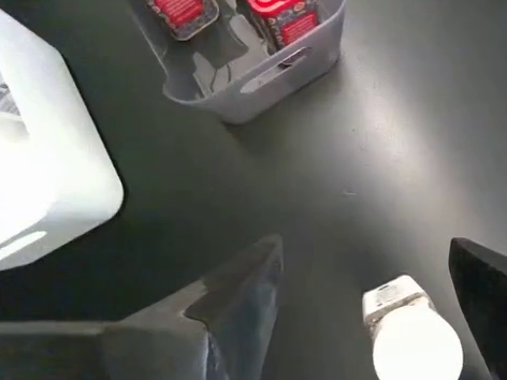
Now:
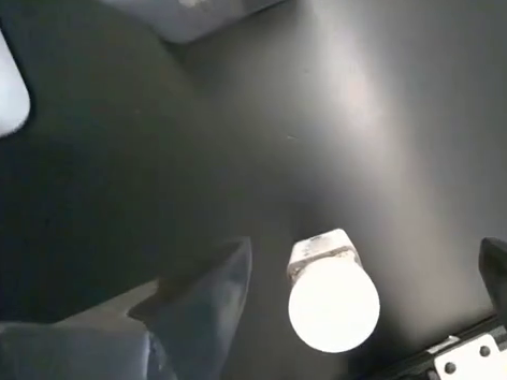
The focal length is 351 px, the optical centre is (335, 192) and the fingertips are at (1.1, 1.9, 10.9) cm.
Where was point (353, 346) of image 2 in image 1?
out of view
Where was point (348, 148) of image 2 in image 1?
[401, 197]
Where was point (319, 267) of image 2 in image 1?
[396, 317]
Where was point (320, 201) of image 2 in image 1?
[381, 250]
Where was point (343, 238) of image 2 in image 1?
[412, 285]
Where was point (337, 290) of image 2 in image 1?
[419, 339]
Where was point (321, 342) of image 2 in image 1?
out of view
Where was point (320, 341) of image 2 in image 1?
out of view
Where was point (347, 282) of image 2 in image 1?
[427, 331]
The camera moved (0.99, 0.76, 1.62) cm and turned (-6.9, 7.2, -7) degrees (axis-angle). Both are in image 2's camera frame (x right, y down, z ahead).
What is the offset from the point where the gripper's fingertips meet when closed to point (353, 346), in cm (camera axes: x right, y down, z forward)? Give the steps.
Same point in image 1: out of view, so can't triangulate
Estimated depth ≈ 17.1 cm
Right of the camera = (x - centre x) × depth / focal length = (353 - 335) × 17.1 / 351 = 0.9 cm
Down from the camera = (y - centre y) × depth / focal length = (346 - 192) × 17.1 / 351 = 7.5 cm
From the fingertips = (right, down, depth) - fingertips = (0.9, 7.5, 17.1) - (1.1, 1.9, 10.9) = (-0.2, 5.6, 6.2) cm
Would closing now pinch that exact spot? no
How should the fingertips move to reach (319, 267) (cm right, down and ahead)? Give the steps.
Same point in image 1: (396, 317)
Lens distortion: small
Corrected for the turn = (396, 317) rotated by (6.9, -7.2, 7) degrees = (338, 274)
Shift in x = 338 - 319 = 19 px
Pixels from centre = 338 - 335 = 3 px
Depth = (focal length × move right - pixels from centre × move ahead) / shift = (351 × 0.99 - 3 × 1.62) / 19 = (347.49 - 4.86) / 19 = 342.63 / 19 = 18.0 cm
Right of the camera = (x - centre x) × depth / focal length = (319 - 335) × 18.0 / 351 = -0.8 cm
Down from the camera = (y - centre y) × depth / focal length = (267 - 192) × 18.0 / 351 = 3.8 cm
From the fingertips = (right, down, depth) - fingertips = (-0.8, 3.8, 18.0) - (1.1, 1.9, 10.9) = (-1.9, 1.9, 7.1) cm
Would closing now pinch that exact spot? no
